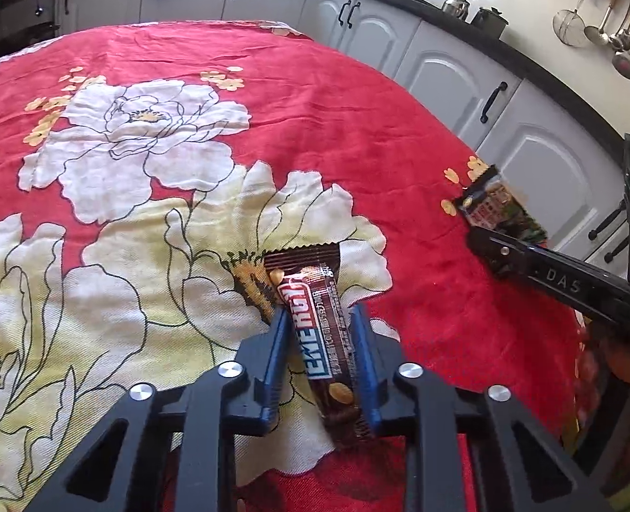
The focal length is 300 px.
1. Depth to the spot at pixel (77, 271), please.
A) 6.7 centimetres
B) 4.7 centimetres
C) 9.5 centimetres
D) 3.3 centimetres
C) 9.5 centimetres
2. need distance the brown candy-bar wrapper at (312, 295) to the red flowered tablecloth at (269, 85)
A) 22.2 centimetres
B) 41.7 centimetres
A) 22.2 centimetres
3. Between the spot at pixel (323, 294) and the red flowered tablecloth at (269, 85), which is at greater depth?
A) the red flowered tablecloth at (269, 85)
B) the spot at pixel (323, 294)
A) the red flowered tablecloth at (269, 85)
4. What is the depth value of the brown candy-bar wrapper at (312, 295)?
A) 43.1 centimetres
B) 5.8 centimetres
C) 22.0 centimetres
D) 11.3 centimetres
D) 11.3 centimetres
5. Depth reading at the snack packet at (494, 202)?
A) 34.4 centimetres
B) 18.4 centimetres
B) 18.4 centimetres
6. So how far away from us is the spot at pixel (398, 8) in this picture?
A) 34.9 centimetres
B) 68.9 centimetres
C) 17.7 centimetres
B) 68.9 centimetres
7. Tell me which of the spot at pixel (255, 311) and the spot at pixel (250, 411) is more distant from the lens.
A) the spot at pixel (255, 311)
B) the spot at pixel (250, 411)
A) the spot at pixel (255, 311)
